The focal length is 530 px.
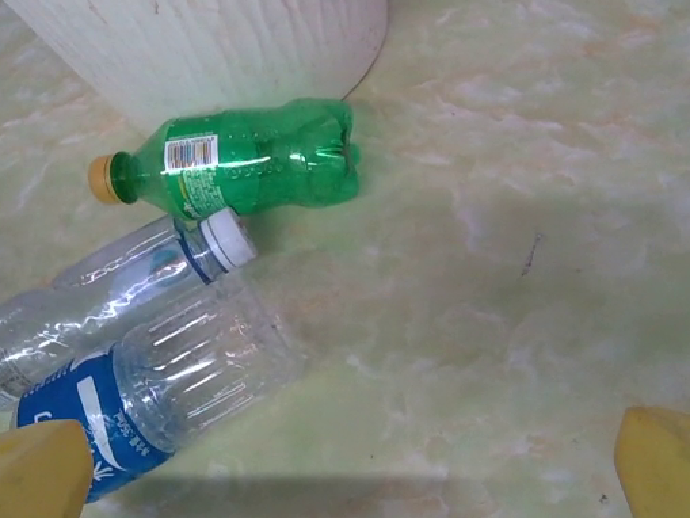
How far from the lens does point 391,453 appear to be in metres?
0.250

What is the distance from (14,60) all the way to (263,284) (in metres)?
0.351

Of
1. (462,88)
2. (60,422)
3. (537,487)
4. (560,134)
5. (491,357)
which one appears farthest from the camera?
(462,88)

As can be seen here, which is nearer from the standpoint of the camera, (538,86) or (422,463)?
(422,463)

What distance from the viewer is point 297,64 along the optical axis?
11.78 inches

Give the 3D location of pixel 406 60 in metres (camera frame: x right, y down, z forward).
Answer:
(0.042, -0.136, 0.356)

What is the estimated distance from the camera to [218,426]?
273 millimetres

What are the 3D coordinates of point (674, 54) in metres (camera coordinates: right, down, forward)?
(0.199, -0.123, 0.311)

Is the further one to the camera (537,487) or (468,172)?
(468,172)

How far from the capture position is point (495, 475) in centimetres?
23.7

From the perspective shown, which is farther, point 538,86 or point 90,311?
point 538,86

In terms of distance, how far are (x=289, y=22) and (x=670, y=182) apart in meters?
0.219

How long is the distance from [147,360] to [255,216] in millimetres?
122

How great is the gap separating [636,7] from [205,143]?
11.35 inches

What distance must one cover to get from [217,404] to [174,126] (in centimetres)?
15.3

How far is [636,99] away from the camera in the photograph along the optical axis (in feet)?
0.996

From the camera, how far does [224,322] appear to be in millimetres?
232

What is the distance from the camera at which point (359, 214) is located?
0.311 meters

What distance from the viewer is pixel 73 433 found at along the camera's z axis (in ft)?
0.302

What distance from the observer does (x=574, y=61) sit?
32.5 cm

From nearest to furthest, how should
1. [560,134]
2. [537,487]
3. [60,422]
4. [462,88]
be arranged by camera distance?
[60,422], [537,487], [560,134], [462,88]

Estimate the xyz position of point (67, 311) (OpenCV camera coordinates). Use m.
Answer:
(-0.138, 0.026, 0.261)

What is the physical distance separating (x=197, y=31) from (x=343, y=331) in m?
0.170
